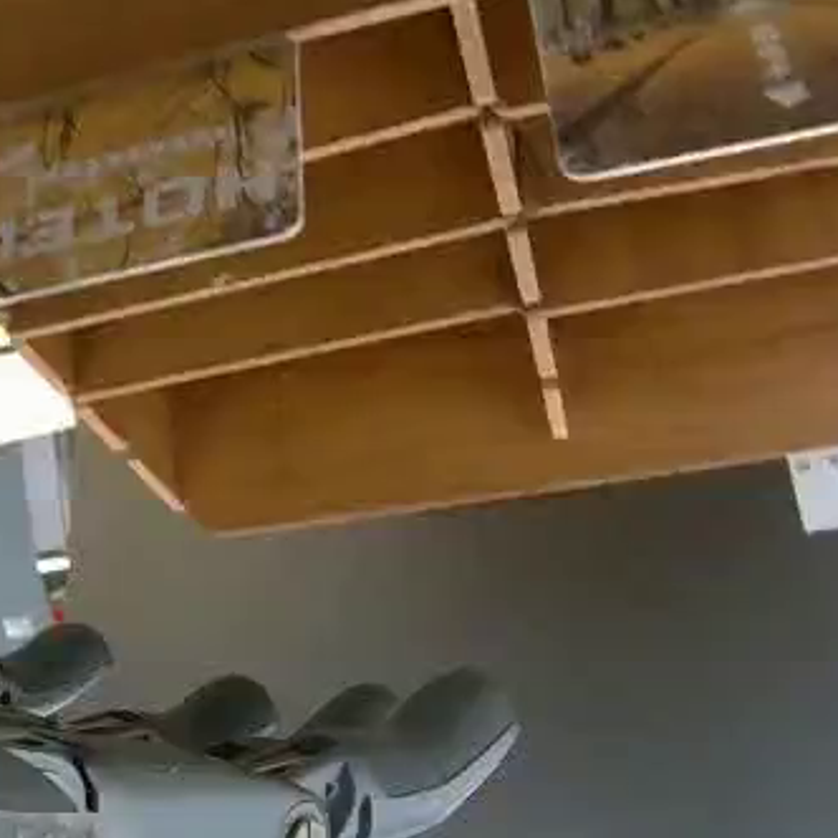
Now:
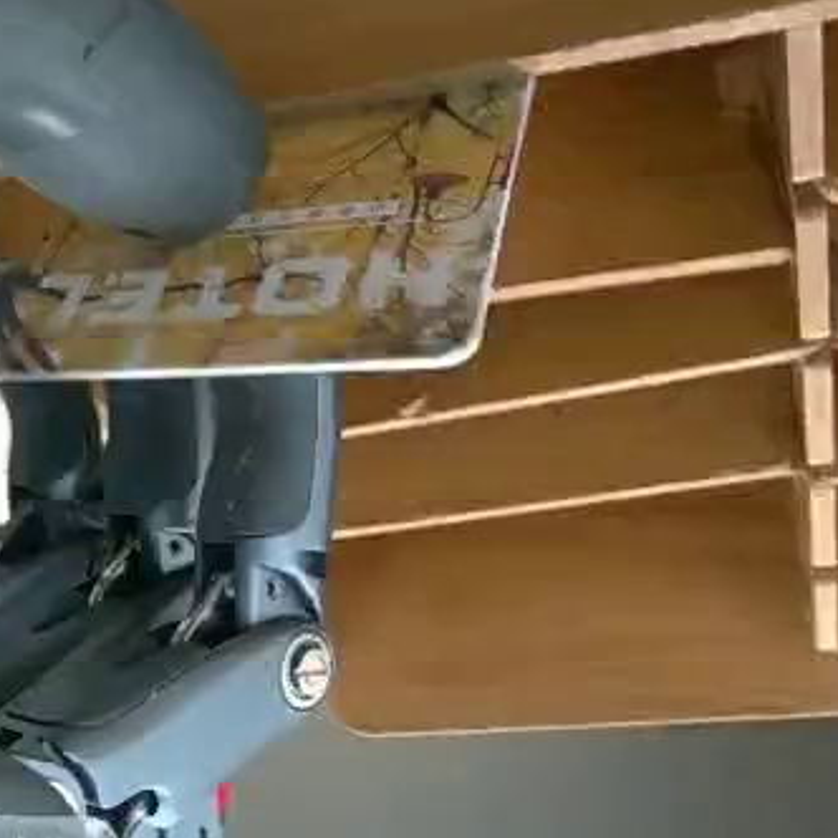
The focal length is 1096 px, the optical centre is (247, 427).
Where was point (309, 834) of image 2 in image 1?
[155, 627]
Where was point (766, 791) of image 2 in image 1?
[519, 555]
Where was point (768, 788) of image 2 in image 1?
[521, 553]
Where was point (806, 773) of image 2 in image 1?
[550, 538]
